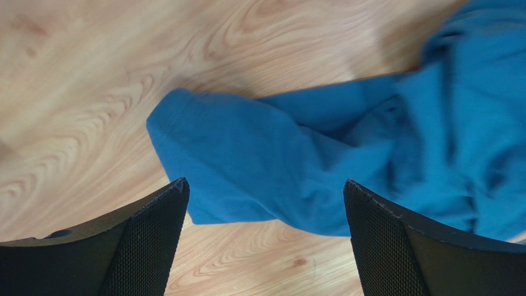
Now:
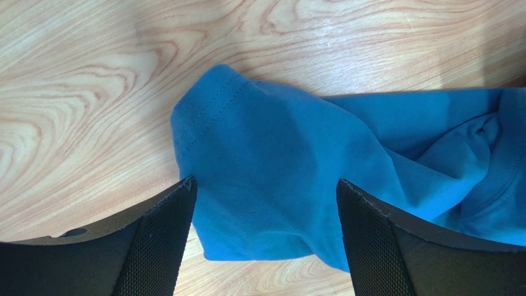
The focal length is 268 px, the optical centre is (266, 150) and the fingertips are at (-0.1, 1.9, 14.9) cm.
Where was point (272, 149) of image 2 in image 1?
[215, 137]
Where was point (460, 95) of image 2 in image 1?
[369, 83]
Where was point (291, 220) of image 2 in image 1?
[241, 188]
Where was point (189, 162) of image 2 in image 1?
[164, 155]
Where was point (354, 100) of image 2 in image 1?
[284, 97]
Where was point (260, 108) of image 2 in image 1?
[202, 111]
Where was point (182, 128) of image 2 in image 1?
[154, 132]
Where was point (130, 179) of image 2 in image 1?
[139, 169]
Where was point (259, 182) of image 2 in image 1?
[210, 161]
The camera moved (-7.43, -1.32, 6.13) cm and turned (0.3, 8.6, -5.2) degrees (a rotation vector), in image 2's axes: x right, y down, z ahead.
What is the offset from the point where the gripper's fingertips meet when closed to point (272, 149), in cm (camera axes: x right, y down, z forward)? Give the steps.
In image 1: (215, 137)
Lens distortion: small
With the camera's turn undone = (215, 137) rotated by (-0.3, -8.6, 5.2) degrees = (173, 131)
Parallax in x = 173 - 272 = -99 px
Pixels from centre = 173 - 266 = -93 px
Depth = (focal length * move right - pixels from centre * move ahead) / parallax = (268 * (-7.43) - (-93) * 6.13) / (-99) = (-1991.24 - (-570.09)) / (-99) = -1421.15 / (-99) = 14.4 cm
Right of the camera = (x - centre x) * depth / focal length = (272 - 266) * 14.4 / 268 = 0.3 cm
Down from the camera = (y - centre y) * depth / focal length = (149 - 150) * 14.4 / 268 = -0.1 cm
From the fingertips = (right, down, depth) - fingertips = (0.3, -0.1, 14.4) - (-0.1, 1.9, 14.9) = (0.4, -2.0, -0.5) cm
If I closed now, would that point be between the fingertips? maybe
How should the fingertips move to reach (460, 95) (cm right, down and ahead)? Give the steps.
In image 1: (369, 83)
Lens distortion: small
With the camera's turn undone = (369, 83) rotated by (-0.3, -8.6, 5.2) degrees = (330, 95)
Parallax in x = 330 - 460 = -130 px
Pixels from centre = 330 - 266 = 64 px
Depth = (focal length * move right - pixels from centre * move ahead) / parallax = (268 * (-7.43) - 64 * 6.13) / (-130) = (-1991.24 - 392.32) / (-130) = -2383.56 / (-130) = 18.3 cm
Right of the camera ~ 13.4 cm
Down from the camera ~ -3.9 cm
From the fingertips = (right, down, depth) - fingertips = (13.4, -3.9, 18.3) - (-0.1, 1.9, 14.9) = (13.5, -5.8, 3.4) cm
If I closed now, would that point be between the fingertips? no
